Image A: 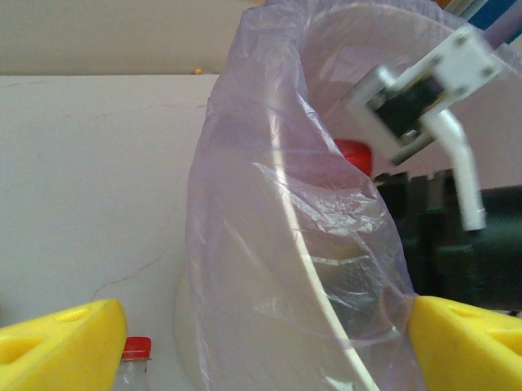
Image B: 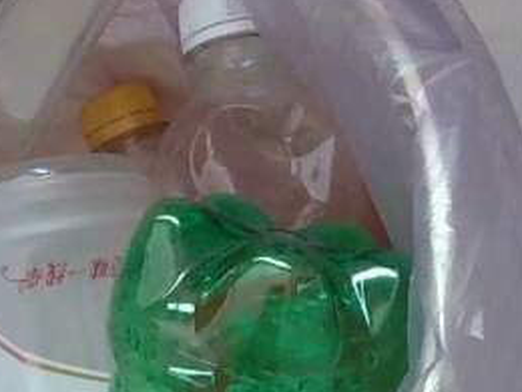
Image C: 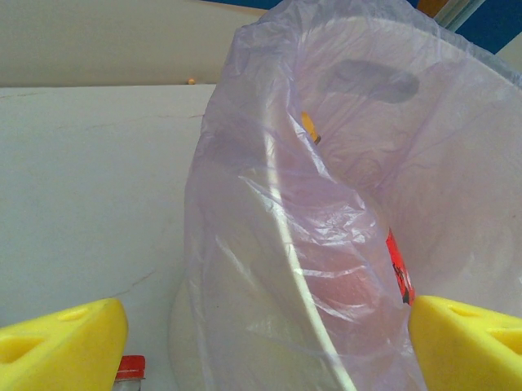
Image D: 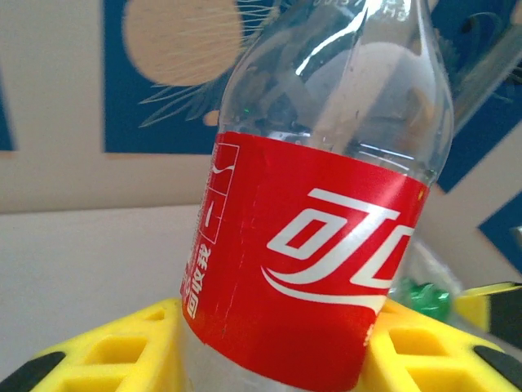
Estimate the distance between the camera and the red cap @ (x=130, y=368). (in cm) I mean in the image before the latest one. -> 26.9 cm
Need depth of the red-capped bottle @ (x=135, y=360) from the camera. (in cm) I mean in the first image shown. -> 28.1 cm
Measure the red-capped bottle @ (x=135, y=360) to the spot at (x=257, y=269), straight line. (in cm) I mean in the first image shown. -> 25.1 cm
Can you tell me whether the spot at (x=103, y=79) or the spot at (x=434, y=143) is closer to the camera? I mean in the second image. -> The spot at (x=434, y=143)
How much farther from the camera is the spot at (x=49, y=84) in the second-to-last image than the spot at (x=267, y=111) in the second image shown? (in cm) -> 20.7 cm
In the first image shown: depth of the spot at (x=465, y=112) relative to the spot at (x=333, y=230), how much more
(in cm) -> 15.1 cm
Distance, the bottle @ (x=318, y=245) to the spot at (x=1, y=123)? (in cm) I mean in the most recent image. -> 57.7 cm
